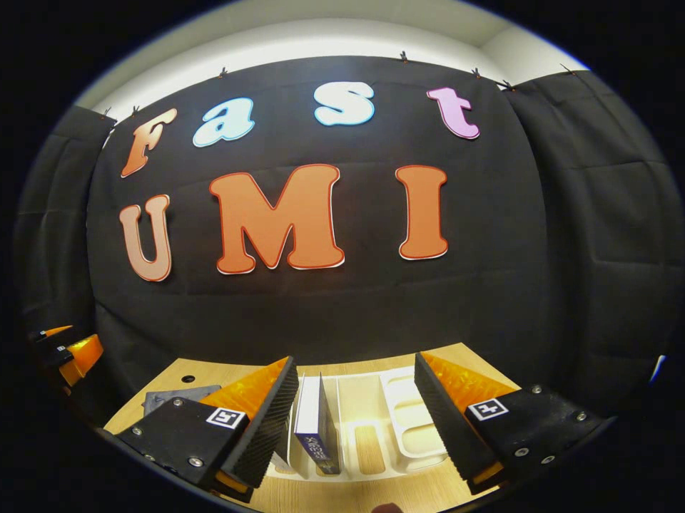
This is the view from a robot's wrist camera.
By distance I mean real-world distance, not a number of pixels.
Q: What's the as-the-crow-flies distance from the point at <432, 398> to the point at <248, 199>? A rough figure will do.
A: Measured in 3D, the distance from the point at <432, 398> to the point at <248, 199> is 0.58 metres.
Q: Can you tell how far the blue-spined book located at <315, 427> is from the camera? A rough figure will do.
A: The blue-spined book located at <315, 427> sits 0.20 metres from the camera.
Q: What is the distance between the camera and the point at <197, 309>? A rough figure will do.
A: In this image, the depth of the point at <197, 309> is roughly 0.60 metres.
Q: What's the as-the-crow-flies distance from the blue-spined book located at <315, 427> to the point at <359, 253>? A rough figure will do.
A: The distance from the blue-spined book located at <315, 427> to the point at <359, 253> is 0.46 metres.
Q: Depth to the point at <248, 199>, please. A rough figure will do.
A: The camera sees the point at <248, 199> at a depth of 0.53 metres.
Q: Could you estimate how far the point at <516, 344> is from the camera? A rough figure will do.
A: The distance from the camera to the point at <516, 344> comes out to 0.65 metres.
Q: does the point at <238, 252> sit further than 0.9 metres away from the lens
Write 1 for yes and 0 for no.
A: 0
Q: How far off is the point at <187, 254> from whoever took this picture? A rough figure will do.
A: The point at <187, 254> lies at roughly 0.55 metres from the camera.
